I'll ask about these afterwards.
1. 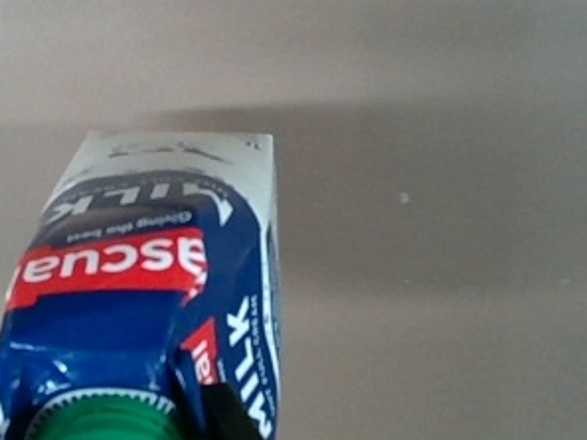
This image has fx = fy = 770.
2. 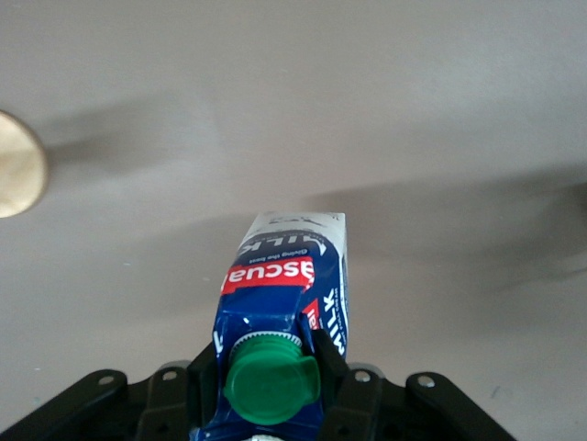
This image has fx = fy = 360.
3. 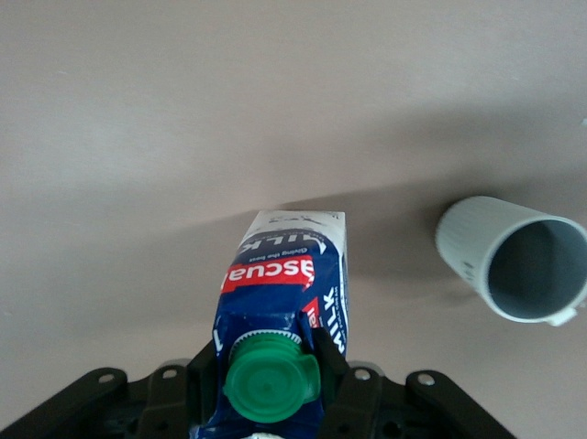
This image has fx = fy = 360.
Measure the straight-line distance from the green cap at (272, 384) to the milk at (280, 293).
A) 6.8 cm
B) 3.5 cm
B)
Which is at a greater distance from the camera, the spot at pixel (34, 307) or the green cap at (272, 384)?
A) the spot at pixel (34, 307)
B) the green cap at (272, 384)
A)
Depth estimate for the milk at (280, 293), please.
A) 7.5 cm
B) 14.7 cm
B)
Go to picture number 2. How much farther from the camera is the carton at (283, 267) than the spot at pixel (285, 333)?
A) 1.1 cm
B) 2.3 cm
B)
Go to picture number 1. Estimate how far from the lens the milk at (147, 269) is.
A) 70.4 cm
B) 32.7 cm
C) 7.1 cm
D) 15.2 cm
D)
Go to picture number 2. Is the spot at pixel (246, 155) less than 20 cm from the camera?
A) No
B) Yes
A)
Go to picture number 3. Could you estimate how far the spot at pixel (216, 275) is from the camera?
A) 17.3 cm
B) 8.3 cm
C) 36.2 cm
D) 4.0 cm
C)
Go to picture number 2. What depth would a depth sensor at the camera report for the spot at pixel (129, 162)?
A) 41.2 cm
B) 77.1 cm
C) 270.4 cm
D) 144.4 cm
A)
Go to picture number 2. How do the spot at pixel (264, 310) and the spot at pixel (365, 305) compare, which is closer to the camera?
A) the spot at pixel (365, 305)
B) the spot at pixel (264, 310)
B)
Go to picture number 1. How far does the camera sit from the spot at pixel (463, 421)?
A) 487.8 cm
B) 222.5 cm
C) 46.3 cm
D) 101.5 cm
C)
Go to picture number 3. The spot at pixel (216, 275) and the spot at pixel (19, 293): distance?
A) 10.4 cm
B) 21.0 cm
B)
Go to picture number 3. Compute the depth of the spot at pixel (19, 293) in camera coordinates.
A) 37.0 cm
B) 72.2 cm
A)
